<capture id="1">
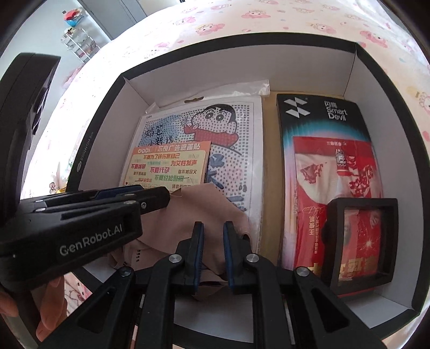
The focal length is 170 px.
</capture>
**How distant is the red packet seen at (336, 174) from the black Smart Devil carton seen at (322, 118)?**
5.9 cm or so.

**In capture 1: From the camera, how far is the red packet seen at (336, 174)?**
It's 10.9 cm away.

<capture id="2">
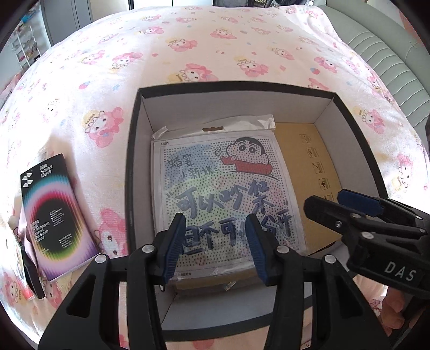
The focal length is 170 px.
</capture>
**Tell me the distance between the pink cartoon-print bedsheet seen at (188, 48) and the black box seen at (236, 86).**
Close to 29.7 cm.

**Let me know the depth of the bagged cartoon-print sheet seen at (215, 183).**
I'd say 18.7 cm.

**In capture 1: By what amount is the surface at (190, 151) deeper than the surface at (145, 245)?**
Approximately 2.9 cm.

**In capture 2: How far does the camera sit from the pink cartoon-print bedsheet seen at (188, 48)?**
I'd estimate 33.8 cm.

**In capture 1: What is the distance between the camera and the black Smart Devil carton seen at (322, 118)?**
The depth is 12.5 cm.

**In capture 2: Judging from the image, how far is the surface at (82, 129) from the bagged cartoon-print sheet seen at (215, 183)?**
My estimate is 25.7 cm.

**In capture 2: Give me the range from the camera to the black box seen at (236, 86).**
Its depth is about 17.4 cm.

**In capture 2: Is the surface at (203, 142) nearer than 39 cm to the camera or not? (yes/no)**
yes

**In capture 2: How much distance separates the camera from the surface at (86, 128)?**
Its depth is about 22.2 cm.

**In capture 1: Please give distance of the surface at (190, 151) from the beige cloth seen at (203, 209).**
6.2 cm

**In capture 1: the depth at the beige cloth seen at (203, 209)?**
It's 12.5 cm away.

